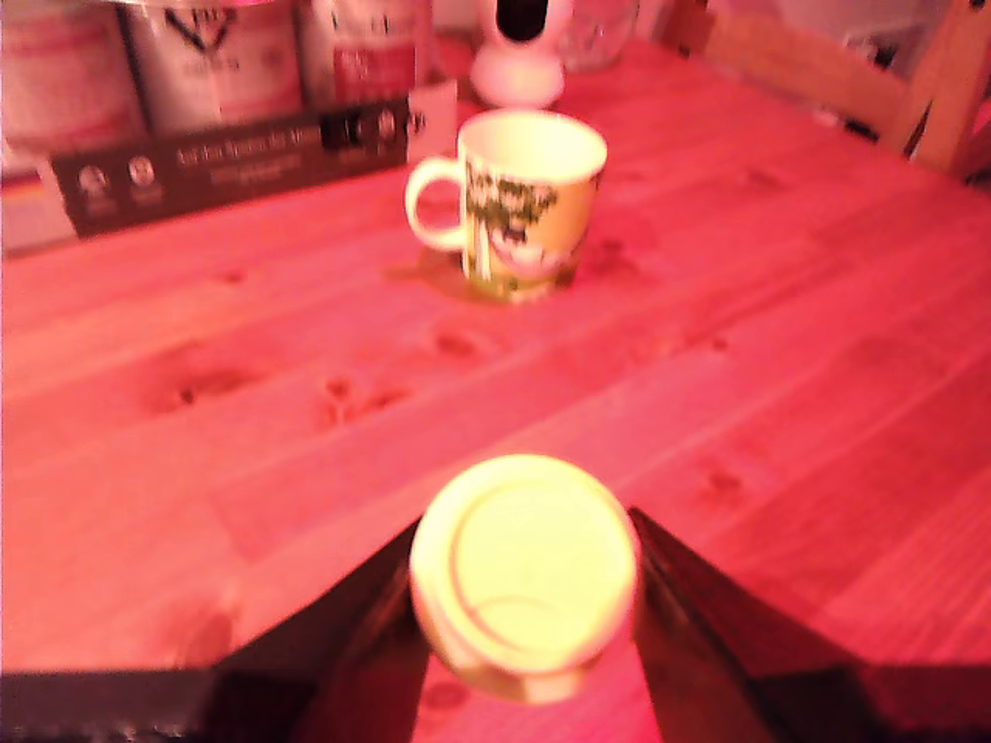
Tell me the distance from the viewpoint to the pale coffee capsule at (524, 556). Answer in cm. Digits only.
10.5
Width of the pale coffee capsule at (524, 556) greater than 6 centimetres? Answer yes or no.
no
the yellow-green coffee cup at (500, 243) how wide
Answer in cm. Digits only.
9.5
